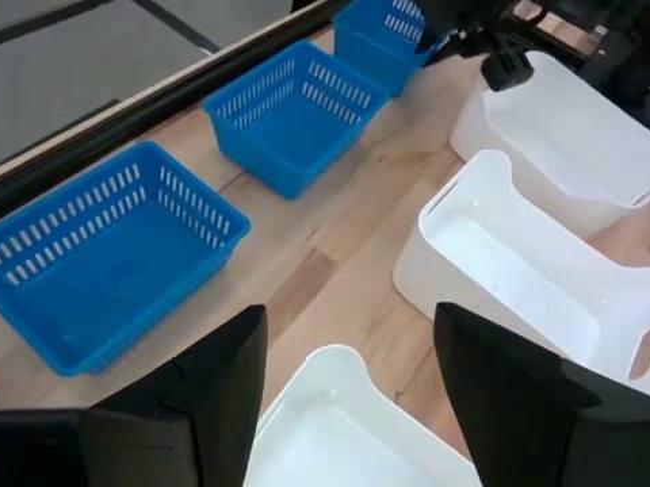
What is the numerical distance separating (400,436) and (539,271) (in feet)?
0.766

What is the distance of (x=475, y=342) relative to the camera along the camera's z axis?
0.085 metres

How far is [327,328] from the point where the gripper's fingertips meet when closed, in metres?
0.243

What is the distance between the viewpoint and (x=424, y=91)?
0.552m

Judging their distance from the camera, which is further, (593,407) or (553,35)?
(553,35)

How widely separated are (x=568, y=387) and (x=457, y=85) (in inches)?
22.58

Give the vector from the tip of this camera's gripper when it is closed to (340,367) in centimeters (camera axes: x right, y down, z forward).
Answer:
(0.3, 5.6, 16.0)

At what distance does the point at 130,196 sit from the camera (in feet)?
1.144

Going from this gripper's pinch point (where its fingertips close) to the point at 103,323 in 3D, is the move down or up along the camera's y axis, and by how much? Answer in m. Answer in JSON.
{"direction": "down", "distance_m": 0.038}

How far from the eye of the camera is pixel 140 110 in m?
0.406

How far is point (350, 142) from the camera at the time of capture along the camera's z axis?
421 millimetres

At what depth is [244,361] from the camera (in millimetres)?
81

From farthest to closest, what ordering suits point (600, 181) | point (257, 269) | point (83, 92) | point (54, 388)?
1. point (83, 92)
2. point (600, 181)
3. point (257, 269)
4. point (54, 388)

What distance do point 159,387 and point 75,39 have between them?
80.76 inches

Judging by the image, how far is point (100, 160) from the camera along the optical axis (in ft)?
1.264

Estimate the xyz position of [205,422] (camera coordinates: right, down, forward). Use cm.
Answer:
(-1.7, 2.6, 6.1)

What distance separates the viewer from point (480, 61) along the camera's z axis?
0.620 metres

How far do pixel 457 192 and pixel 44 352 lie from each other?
0.342 meters

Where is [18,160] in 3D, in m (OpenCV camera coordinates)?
(-0.254, -0.069, 0.352)

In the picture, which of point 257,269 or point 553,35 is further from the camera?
point 553,35

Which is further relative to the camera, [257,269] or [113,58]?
[113,58]

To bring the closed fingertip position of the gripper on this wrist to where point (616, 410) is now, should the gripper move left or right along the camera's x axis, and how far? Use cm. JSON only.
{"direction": "right", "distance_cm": 3.2}

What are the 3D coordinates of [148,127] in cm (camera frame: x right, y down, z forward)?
(-16.9, -11.0, 41.2)

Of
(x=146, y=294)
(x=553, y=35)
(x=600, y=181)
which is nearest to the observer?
(x=146, y=294)

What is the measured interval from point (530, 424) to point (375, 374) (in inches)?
10.93

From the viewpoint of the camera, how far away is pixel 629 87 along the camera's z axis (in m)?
0.596

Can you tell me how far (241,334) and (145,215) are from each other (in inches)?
12.13
